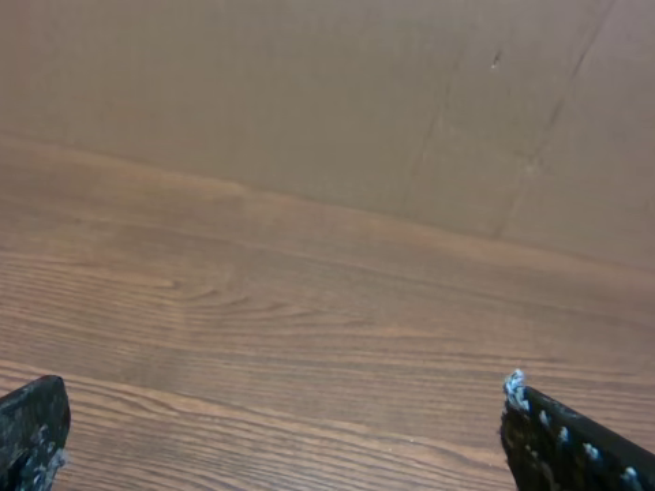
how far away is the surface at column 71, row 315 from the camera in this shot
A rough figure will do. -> 0.32 m
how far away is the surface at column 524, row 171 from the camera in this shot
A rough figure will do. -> 0.62 m
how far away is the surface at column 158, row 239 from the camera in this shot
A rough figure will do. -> 0.45 m
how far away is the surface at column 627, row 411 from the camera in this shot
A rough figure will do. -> 0.40 m
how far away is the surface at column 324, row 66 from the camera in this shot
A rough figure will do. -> 0.55 m
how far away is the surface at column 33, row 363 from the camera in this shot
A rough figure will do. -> 0.28 m
